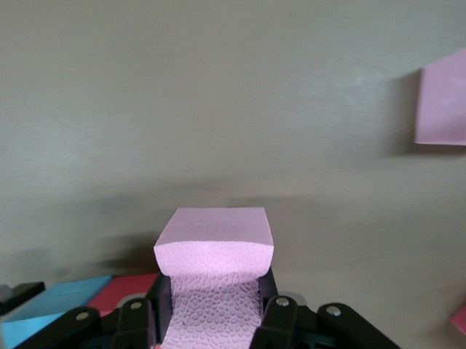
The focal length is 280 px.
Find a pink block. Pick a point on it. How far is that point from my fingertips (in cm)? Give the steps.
Where the fingertips would meet: pixel (216, 278), depth ≈ 16.4 cm
Pink block: pixel (440, 123), depth ≈ 20.3 cm
Ahead = object depth − fingertip depth = 20.3 − 16.4 = 3.9 cm
Right of the fingertips ≈ 16.1 cm
Down from the fingertips ≈ -9.8 cm
Total distance = √(ahead² + right² + down²) = √(3.9² + 16.1² + (-9.8)²) = 19.2 cm
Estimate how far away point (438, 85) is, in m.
0.208
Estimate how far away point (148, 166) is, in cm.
24.9
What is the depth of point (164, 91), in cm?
24.2
